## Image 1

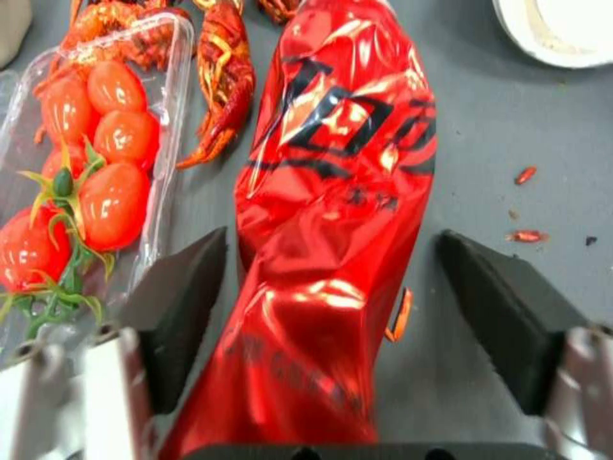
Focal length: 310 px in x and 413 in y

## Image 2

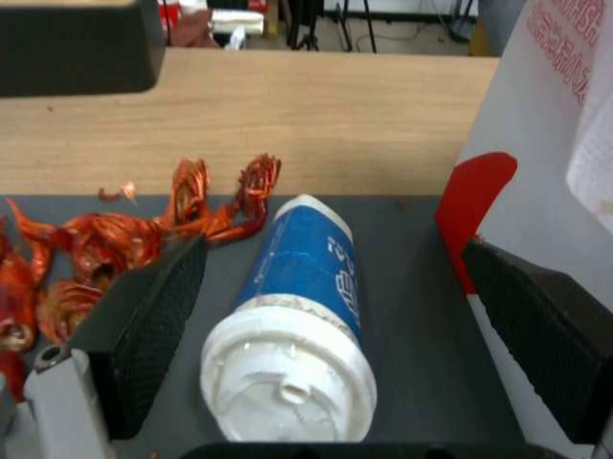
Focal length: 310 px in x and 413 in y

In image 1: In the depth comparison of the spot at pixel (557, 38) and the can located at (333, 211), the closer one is the can located at (333, 211).
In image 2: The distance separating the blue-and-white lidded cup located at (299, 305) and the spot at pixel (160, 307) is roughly 70 mm.
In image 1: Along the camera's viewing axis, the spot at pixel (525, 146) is 136 mm out.
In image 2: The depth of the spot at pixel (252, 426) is 160 mm.
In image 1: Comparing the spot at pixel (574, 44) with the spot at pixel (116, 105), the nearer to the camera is the spot at pixel (574, 44).
